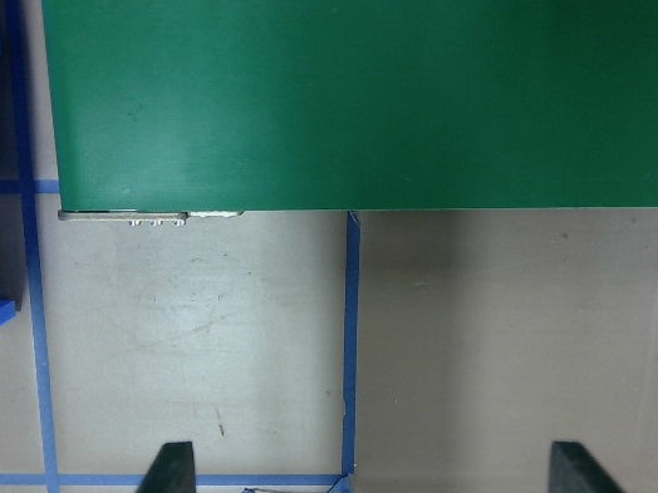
Between the surface at (x=590, y=218) and the surface at (x=227, y=89), what's the distance?
A: 40.9 centimeters B: 28.3 centimeters
-> B
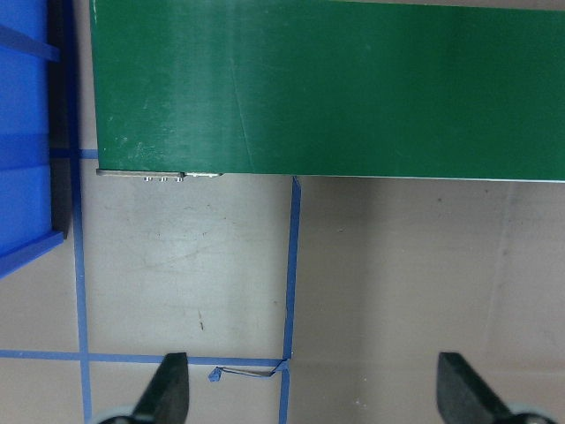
Between the surface at (x=385, y=25) and the surface at (x=472, y=170), what's the distance?
A: 15.3 centimeters B: 23.4 centimeters C: 10.0 centimeters
-> A
